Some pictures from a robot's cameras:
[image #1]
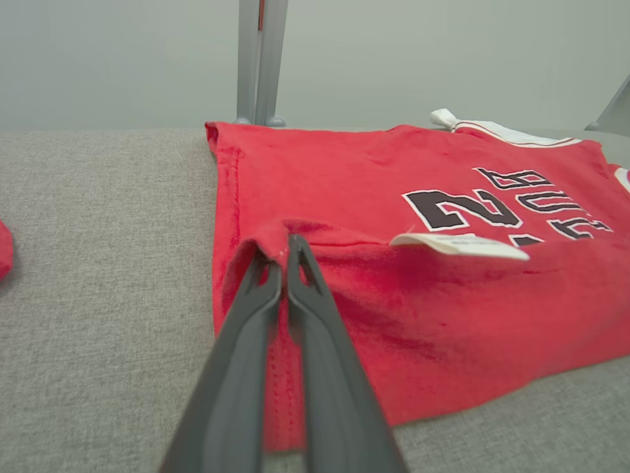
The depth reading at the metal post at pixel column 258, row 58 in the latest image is 559 millimetres.
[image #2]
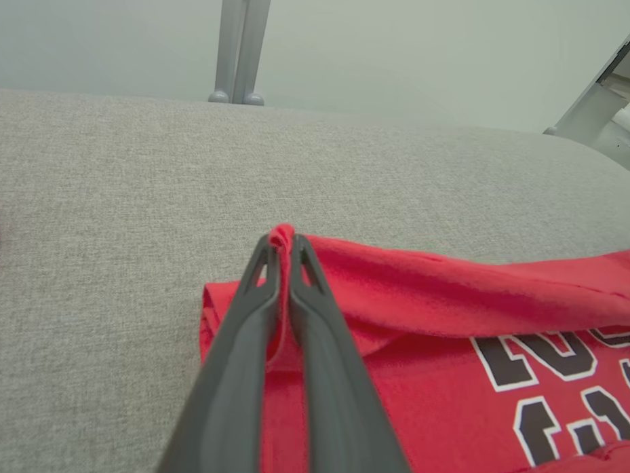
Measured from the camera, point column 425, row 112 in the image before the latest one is 761 millimetres away.
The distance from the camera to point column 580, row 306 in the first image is 189 millimetres.
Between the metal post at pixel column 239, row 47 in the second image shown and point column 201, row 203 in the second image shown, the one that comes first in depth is point column 201, row 203 in the second image shown.
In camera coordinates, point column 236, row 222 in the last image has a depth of 197 millimetres.
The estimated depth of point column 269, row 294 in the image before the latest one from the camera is 81 millimetres.
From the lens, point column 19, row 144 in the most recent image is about 188 millimetres away.
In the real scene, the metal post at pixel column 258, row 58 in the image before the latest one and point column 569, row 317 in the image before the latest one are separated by 563 millimetres, point to point.
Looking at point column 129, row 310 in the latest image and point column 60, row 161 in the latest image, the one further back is point column 60, row 161 in the latest image.
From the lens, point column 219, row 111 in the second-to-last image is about 592 millimetres away.
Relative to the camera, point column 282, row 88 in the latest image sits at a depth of 641 millimetres.
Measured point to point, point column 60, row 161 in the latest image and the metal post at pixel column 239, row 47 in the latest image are 465 millimetres apart.
